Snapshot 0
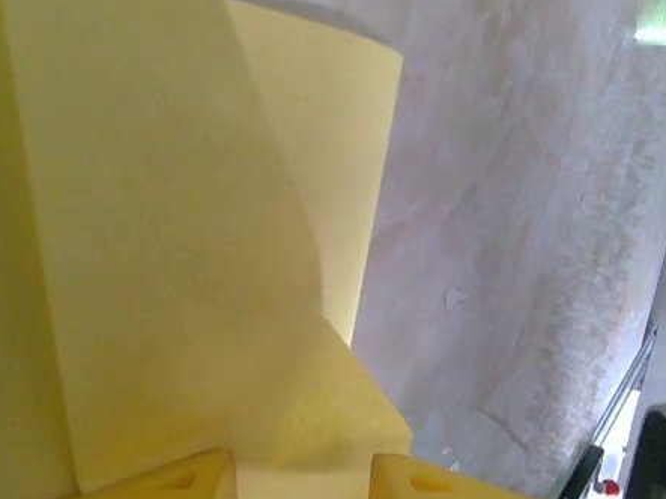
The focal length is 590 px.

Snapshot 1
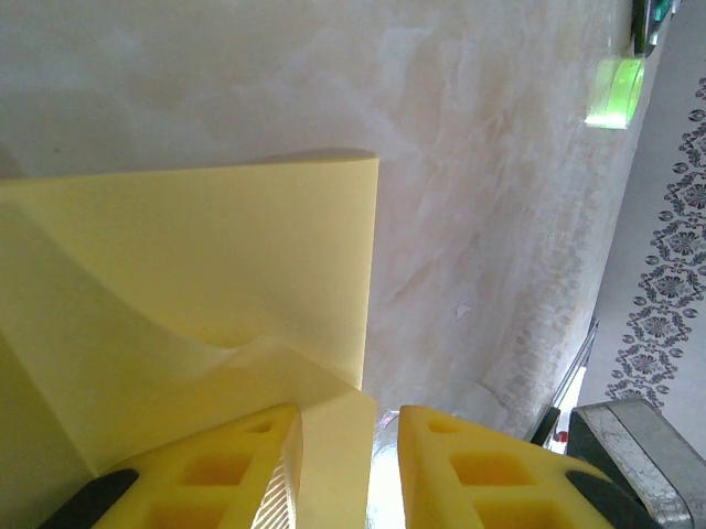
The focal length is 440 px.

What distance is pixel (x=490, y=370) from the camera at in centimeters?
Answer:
roughly 22.7cm
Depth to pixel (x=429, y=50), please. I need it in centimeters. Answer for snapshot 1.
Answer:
roughly 10.5cm
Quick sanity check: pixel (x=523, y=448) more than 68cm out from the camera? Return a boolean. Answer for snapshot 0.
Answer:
false
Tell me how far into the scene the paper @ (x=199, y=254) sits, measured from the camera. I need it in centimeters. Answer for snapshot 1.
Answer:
roughly 6.7cm
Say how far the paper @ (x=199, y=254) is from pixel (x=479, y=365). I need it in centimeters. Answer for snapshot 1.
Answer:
roughly 17.1cm
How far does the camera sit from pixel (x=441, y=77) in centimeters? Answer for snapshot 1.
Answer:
roughly 11.3cm
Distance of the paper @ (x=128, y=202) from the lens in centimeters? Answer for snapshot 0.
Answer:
roughly 6.9cm
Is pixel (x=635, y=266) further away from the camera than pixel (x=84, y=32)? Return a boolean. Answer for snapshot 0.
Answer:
true
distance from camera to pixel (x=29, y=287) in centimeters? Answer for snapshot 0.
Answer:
roughly 6.2cm
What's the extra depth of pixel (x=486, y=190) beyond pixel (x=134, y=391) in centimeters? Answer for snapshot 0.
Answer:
roughly 8.7cm
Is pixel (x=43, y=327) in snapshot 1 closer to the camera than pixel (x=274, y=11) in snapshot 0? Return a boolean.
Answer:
true
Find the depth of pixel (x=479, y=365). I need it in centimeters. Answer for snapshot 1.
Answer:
roughly 20.7cm
